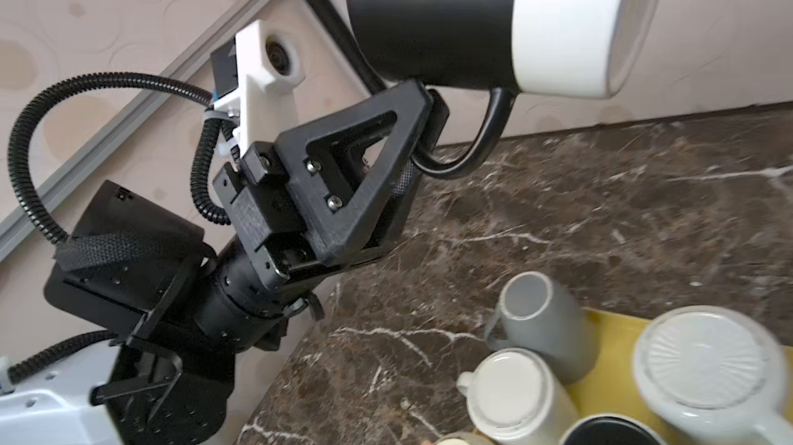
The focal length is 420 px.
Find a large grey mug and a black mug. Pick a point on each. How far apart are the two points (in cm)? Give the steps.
Large grey mug: pixel (547, 325), depth: about 38.8 cm
Black mug: pixel (610, 438), depth: about 29.8 cm
Difference across the image: about 6.0 cm
Depth difference = 38.8 - 29.8 = 9.0 cm
Distance = sqrt(difference across the image^2 + depth difference^2) = sqrt(6.0^2 + 9.0^2) = 10.8 cm
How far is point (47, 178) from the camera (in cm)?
56.1
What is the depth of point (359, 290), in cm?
75.5
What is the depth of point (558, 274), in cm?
52.9
